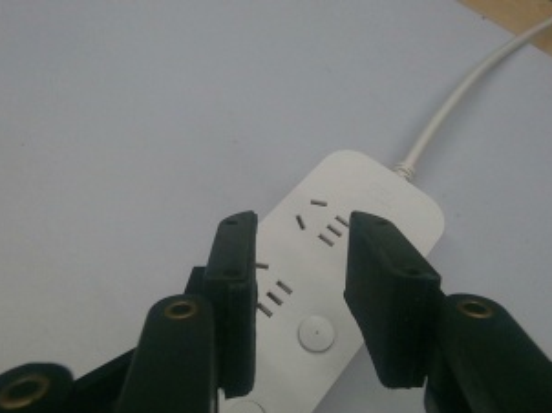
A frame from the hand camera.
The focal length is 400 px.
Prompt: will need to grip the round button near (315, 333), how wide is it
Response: 1.4 centimeters

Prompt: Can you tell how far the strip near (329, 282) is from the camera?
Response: 16.8 centimeters

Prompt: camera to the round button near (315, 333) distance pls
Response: 15.6 centimeters

